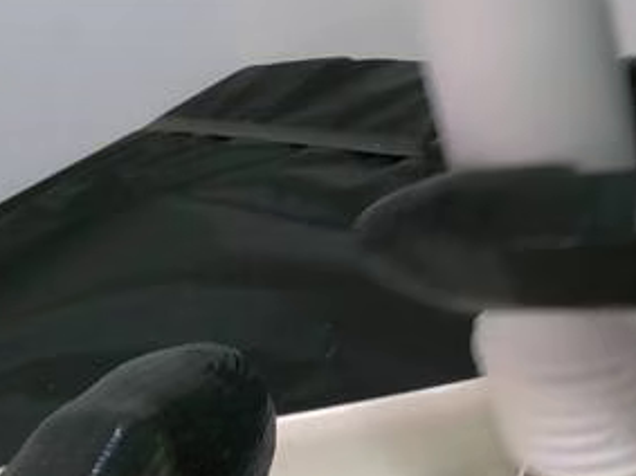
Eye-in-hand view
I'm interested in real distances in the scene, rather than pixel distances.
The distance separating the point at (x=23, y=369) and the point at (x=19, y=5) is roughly 26 centimeters.
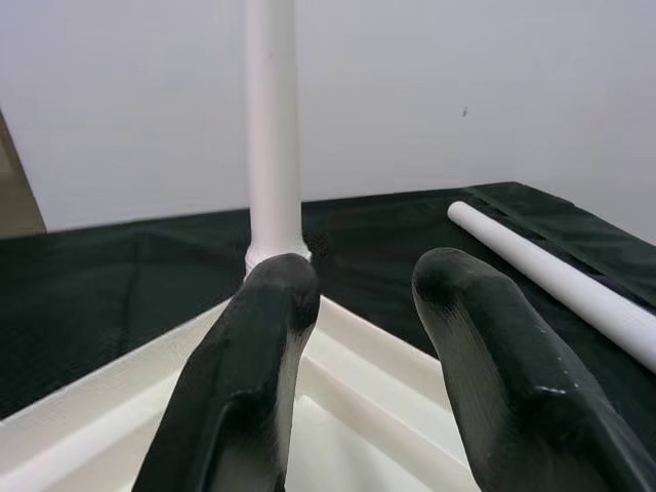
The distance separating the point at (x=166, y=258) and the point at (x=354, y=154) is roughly 24 centimeters.
